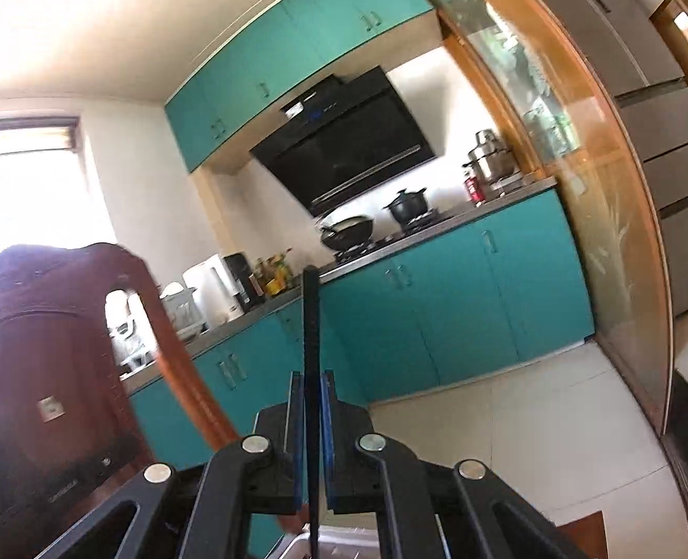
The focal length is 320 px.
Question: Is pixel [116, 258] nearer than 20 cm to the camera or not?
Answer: no

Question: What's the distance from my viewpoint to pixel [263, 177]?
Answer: 208.5 cm

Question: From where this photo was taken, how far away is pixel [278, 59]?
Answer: 143.2 cm

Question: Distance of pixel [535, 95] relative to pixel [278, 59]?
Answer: 129.6 cm

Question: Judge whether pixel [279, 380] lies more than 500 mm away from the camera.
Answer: yes

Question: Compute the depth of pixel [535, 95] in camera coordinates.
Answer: 85.4 cm

